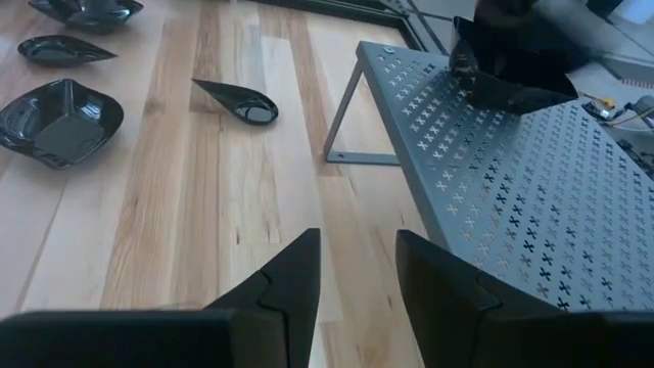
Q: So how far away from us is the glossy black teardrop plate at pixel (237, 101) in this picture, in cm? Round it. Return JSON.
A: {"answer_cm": 38}
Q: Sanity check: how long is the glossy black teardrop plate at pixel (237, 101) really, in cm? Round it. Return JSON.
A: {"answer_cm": 10}
